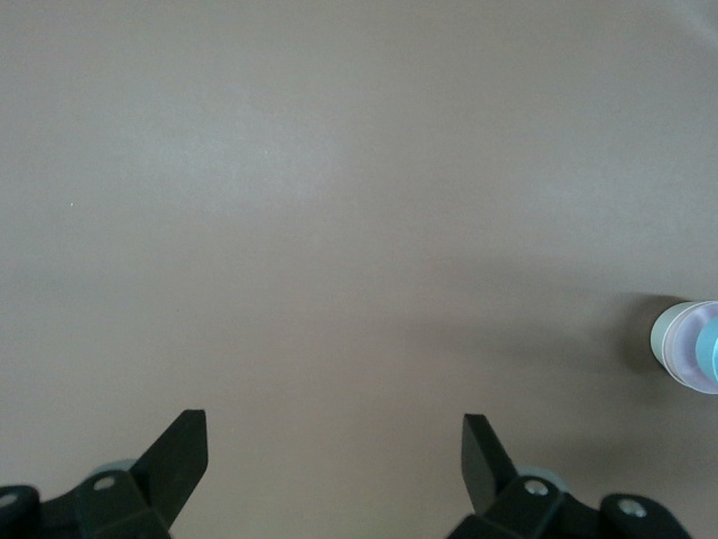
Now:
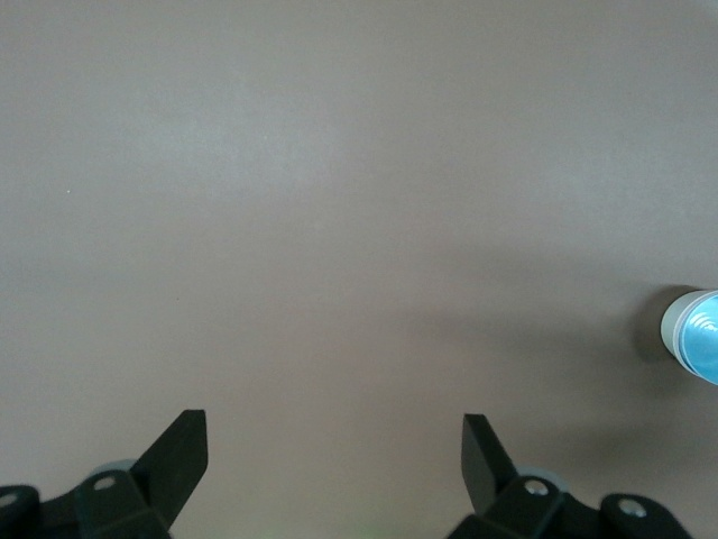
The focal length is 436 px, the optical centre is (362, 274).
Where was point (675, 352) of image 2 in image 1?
[664, 361]
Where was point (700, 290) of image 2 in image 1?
[688, 301]
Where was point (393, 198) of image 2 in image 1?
[390, 211]
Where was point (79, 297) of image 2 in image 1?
[81, 307]
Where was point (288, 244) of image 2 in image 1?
[288, 256]
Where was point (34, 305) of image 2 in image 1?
[36, 316]
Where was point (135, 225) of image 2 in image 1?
[137, 237]
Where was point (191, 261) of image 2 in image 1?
[192, 272]
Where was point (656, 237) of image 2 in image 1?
[646, 250]
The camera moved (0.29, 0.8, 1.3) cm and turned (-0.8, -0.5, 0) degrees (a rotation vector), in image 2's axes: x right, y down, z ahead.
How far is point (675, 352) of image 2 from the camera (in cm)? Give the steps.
Same point in image 1: (664, 361)
Lens distortion: small
Without the rotation = (664, 361) rotated by (0.8, 0.5, 0) degrees = (669, 355)
Shift in x = 669 − 675 = -6 px, too small to triangulate
Depth by eye ≈ 55.8 cm
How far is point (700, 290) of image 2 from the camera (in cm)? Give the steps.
Same point in image 1: (688, 301)
Lens distortion: small
Without the rotation = (688, 301) rotated by (0.8, 0.5, 0) degrees = (694, 295)
Shift in x = 694 − 700 = -6 px, too small to triangulate
Depth by eye ≈ 57.9 cm
